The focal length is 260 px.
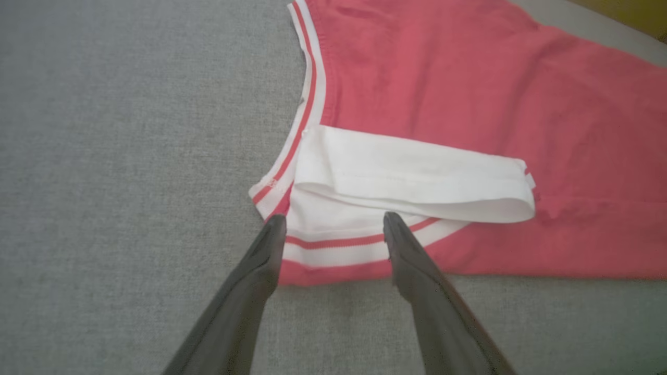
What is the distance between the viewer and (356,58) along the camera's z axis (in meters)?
0.186

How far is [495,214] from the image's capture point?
13.7 cm

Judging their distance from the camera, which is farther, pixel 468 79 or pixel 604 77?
pixel 604 77

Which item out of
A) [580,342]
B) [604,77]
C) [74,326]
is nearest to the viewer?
[74,326]

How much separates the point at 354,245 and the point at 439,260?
0.051m

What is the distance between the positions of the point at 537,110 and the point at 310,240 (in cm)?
21.5

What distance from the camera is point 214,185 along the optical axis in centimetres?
13.7

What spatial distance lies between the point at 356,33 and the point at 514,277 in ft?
0.679

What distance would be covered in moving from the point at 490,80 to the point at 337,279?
0.201 m

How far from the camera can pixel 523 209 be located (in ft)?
0.432

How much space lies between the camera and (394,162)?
0.147 meters

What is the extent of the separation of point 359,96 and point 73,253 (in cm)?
18.1

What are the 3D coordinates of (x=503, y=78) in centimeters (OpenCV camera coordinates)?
(14.1, -10.1, 20.8)

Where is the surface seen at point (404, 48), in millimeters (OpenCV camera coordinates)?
(56, -120, 199)

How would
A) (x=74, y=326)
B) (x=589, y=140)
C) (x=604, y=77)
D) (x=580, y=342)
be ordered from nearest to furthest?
1. (x=74, y=326)
2. (x=580, y=342)
3. (x=589, y=140)
4. (x=604, y=77)

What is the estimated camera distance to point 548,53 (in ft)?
0.744

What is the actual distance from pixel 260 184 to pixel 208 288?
0.192ft

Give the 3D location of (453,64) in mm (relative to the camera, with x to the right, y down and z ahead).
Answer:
(97, -109, 203)

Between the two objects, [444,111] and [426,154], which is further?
[444,111]

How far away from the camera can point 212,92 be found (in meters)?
0.154

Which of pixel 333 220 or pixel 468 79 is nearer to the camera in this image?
pixel 333 220

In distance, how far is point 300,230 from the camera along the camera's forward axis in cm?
12.6

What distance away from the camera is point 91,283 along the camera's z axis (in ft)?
0.377
